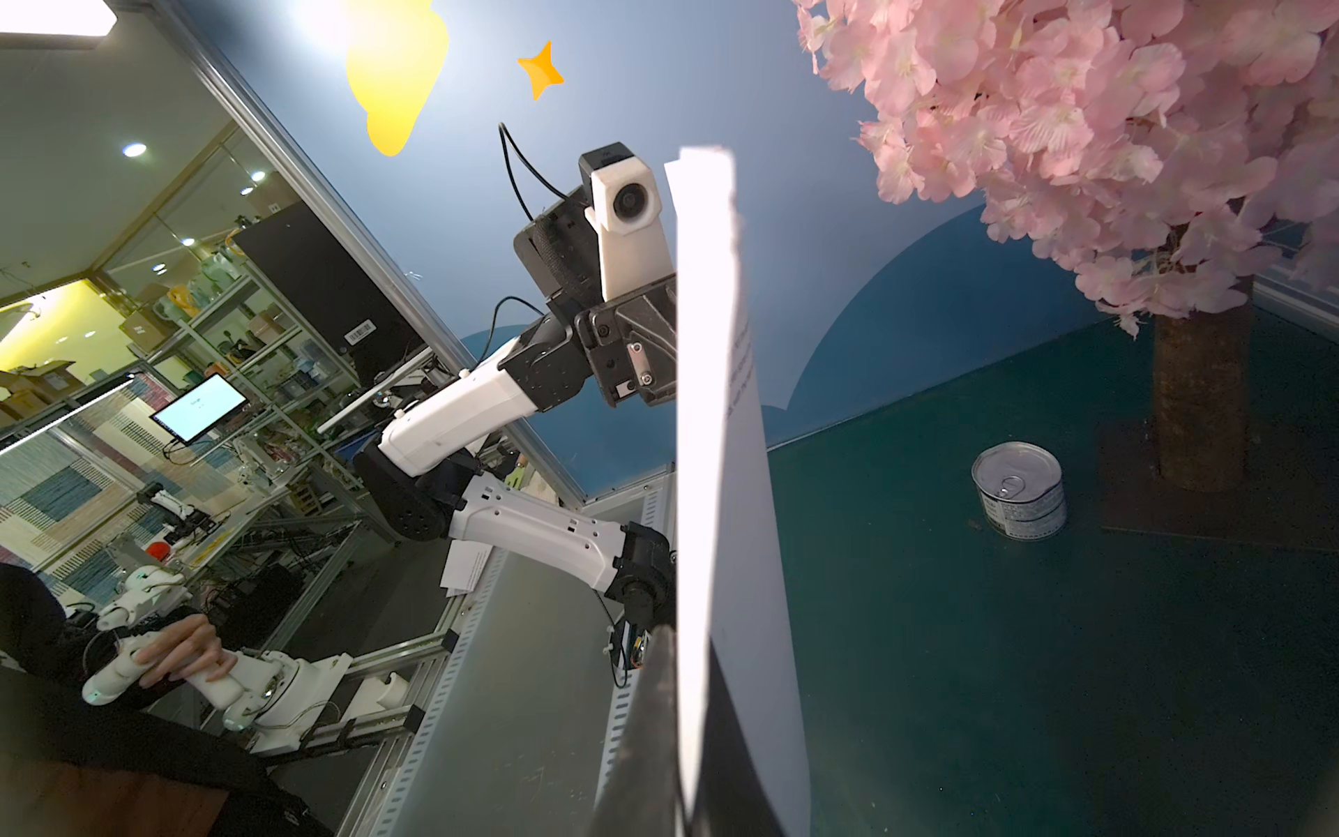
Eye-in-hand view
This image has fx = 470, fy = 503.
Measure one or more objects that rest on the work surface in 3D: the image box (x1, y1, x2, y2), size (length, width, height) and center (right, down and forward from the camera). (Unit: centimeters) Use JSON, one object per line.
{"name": "silver tin can", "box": [972, 442, 1066, 541], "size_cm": [7.6, 7.4, 6.5], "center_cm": [38.2, 7.7, 51.6]}

